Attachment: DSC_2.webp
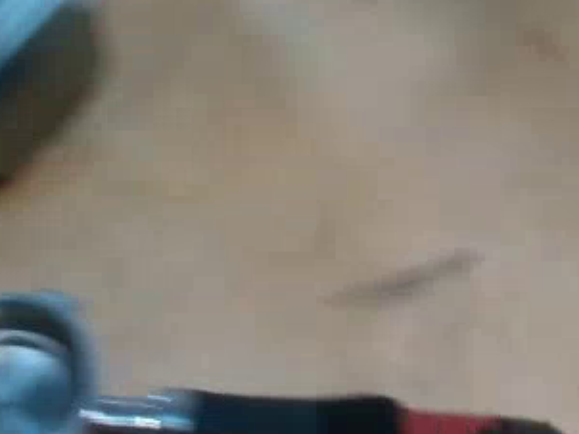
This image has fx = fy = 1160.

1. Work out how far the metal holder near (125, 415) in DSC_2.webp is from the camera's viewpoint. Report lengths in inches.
14.6 inches
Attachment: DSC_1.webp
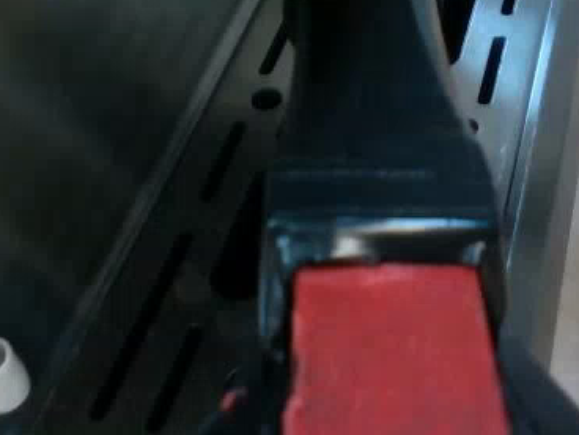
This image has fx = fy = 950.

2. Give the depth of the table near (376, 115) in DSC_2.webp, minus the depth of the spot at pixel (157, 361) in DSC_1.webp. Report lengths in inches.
9.2 inches
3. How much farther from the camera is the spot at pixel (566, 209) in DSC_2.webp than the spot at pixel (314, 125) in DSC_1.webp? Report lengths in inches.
14.9 inches
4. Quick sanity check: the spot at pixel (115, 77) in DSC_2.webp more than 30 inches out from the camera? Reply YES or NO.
NO
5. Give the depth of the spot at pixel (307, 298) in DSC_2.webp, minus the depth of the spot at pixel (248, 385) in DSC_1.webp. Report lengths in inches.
13.0 inches
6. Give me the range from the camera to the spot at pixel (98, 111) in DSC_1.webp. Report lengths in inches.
10.7 inches
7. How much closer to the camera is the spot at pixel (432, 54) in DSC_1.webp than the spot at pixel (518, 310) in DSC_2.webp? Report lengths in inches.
13.0 inches
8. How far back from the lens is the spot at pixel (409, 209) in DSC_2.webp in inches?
18.6 inches
